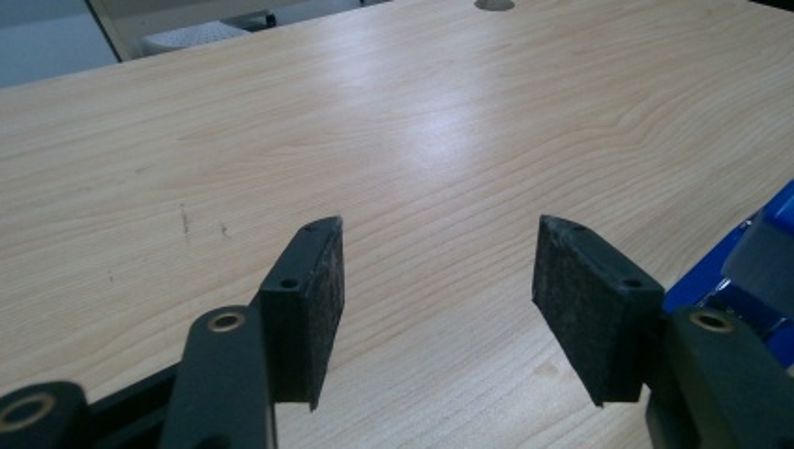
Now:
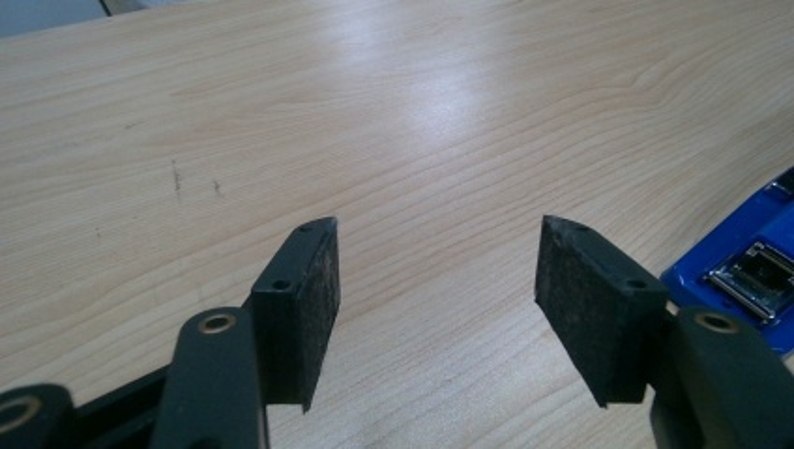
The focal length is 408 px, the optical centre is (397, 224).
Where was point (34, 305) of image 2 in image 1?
[49, 349]
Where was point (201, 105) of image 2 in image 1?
[208, 149]
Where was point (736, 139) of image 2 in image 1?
[714, 177]
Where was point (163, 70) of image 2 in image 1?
[172, 114]
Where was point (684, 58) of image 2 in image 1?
[664, 99]
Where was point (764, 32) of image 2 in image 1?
[737, 74]
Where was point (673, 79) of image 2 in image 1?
[654, 119]
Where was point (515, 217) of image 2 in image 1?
[508, 256]
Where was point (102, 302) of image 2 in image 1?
[114, 344]
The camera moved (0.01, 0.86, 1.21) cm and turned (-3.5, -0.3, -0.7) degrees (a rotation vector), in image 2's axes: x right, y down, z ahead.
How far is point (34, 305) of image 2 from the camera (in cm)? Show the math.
Same point in image 1: (49, 349)
Lens distortion: small
Corrected for the turn = (49, 349) rotated by (3.5, 0.3, 0.7) degrees = (57, 318)
Shift in x = 57 − 34 = 23 px
Pixels from centre = 57 − 397 = -340 px
Depth = (focal length × move right − pixels from centre × move ahead) ÷ shift = (408 × 0.01 − (-340) × 1.21) ÷ 23 = (4.08 − (-411.4)) ÷ 23 = 415.48 ÷ 23 = 18.1 cm
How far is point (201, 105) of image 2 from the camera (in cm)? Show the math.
Same point in image 1: (208, 149)
Lens distortion: small
Corrected for the turn = (208, 149) rotated by (3.5, 0.3, 0.7) degrees = (209, 121)
Shift in y = 121 − 105 = 16 px
Pixels from centre = 121 − 224 = -103 px
Depth = (focal length × move down − pixels from centre × move ahead) ÷ shift = (408 × 0.86 − (-103) × 1.21) ÷ 16 = (350.88 − (-124.63)) ÷ 16 = 475.51 ÷ 16 = 29.7 cm
